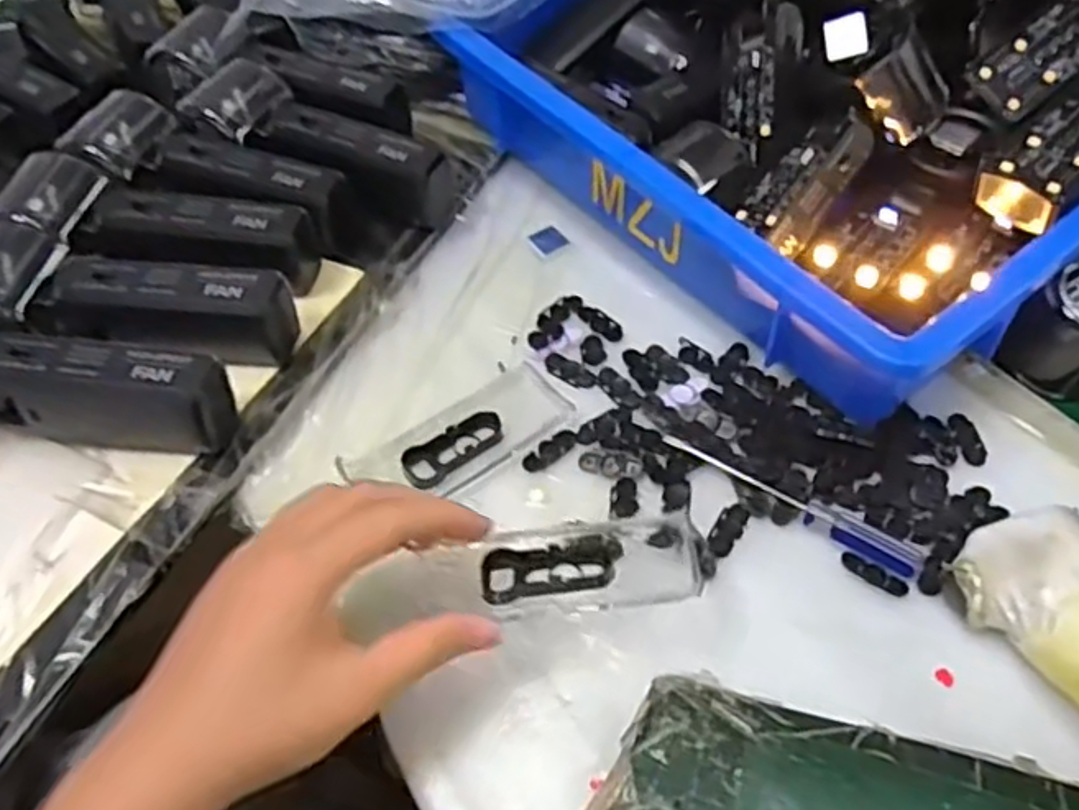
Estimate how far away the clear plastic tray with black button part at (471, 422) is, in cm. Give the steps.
Opposite edges: (351, 481), (542, 375)
Actual size: about 10.4 cm
Apparent size = sqrt((542 - 351)^2 + (481 - 375)^2) = 218 px
Focal length: about 920 px
Distance = focal length * actual size / apparent size = 920 * 10.4 / 218 = 43.9 cm
